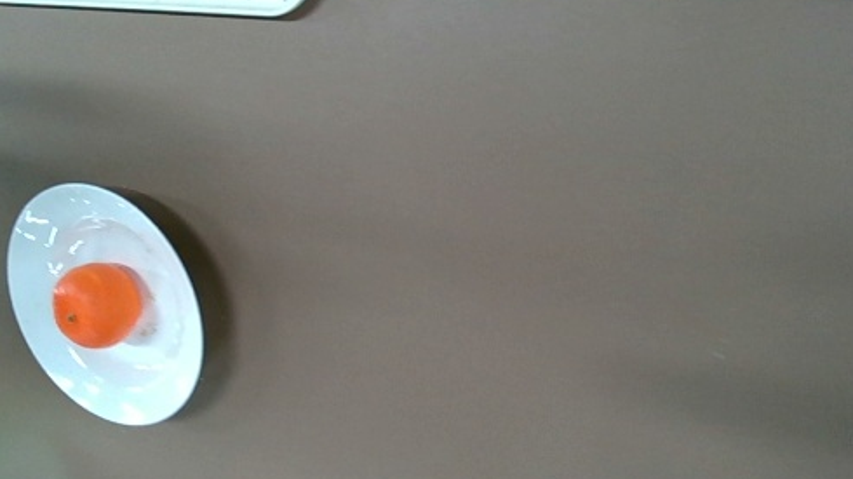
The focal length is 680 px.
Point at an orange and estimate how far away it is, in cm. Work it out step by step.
Location: (100, 302)
Edges: (53, 305), (141, 305)
Apparent size = 141 - 53 = 88 px
Physical size ≈ 7.2 cm
Depth = focal length × physical size / apparent size = 680 × 7.2 / 88 = 55.6 cm
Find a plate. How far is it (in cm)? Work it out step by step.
Location: (134, 384)
Edges: (48, 191), (162, 418)
Apparent size = √((162 - 48)² + (418 - 191)²) = 254 px
Physical size ≈ 22.1 cm
Depth = focal length × physical size / apparent size = 680 × 22.1 / 254 = 59.2 cm
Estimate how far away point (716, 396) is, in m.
0.432
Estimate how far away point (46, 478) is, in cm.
76.1
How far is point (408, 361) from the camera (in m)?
0.519
